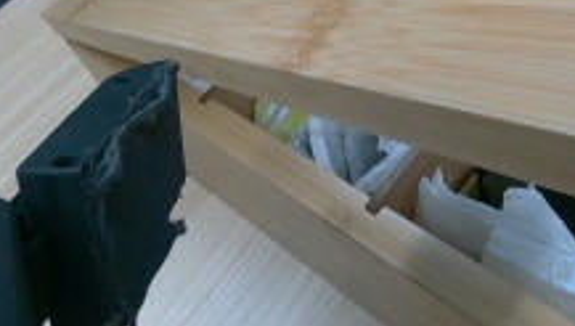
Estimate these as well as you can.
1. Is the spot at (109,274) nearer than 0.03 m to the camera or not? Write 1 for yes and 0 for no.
0
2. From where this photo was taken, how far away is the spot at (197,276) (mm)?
Roughly 239 mm
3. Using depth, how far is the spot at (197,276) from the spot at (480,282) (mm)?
Roughly 136 mm
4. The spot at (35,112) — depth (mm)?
Roughly 323 mm
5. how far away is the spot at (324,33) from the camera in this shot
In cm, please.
Roughly 10.7 cm
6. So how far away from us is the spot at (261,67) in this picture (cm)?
Roughly 11.0 cm
